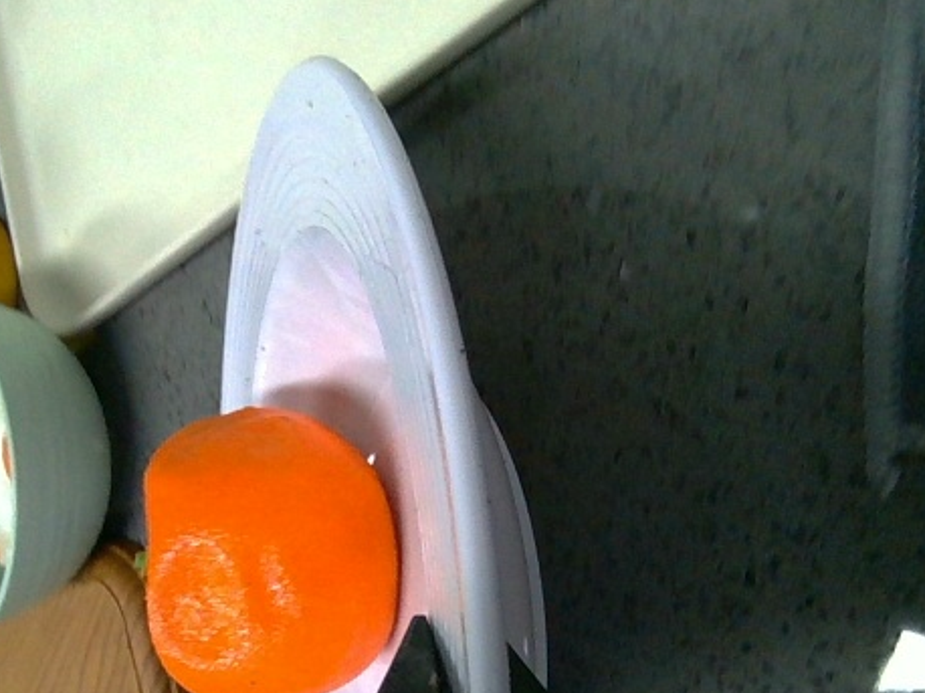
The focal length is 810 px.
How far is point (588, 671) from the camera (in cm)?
18.7
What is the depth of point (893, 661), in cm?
14.3
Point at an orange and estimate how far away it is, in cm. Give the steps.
Location: (273, 556)
Opposite edges: (146, 558), (398, 558)
Size in pixels = 398 − 146 = 252 px
True size ≈ 4.8 cm
Distance = focal length × true size ÷ size in pixels = 810 × 4.8 ÷ 252 = 15.4 cm
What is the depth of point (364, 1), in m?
0.212
